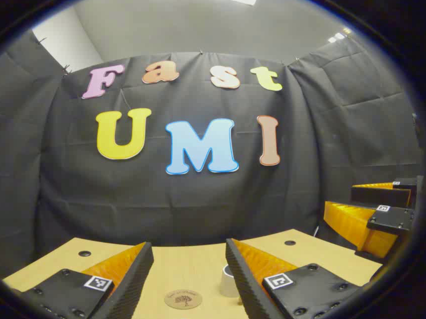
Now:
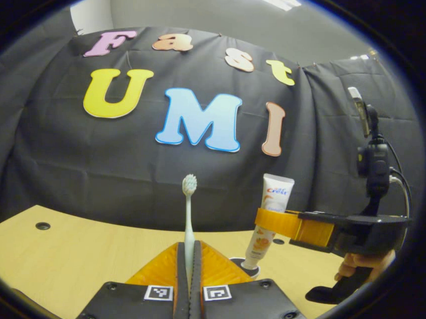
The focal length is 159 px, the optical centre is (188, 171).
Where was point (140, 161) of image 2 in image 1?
[157, 191]
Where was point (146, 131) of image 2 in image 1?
[157, 166]
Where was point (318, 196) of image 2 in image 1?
[327, 193]
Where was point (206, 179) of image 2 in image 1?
[214, 198]
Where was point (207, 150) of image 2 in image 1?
[210, 174]
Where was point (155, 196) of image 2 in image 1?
[176, 219]
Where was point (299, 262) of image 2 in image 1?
[306, 259]
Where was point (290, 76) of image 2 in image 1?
[276, 81]
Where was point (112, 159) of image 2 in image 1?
[134, 193]
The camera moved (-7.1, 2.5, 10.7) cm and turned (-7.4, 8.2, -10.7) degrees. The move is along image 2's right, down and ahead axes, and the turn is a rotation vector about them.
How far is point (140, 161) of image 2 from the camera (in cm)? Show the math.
Match in image 1: (157, 191)
Lens distortion: small
Corrected for the turn = (157, 191) rotated by (7.4, -8.2, 10.7) degrees = (131, 162)
Shift in x = 131 - 140 = -9 px, too small to triangulate
Estimated depth ≈ 67.8 cm
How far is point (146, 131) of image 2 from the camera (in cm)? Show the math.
Match in image 1: (157, 166)
Lens distortion: too large to triangulate
Estimated depth ≈ 67.2 cm
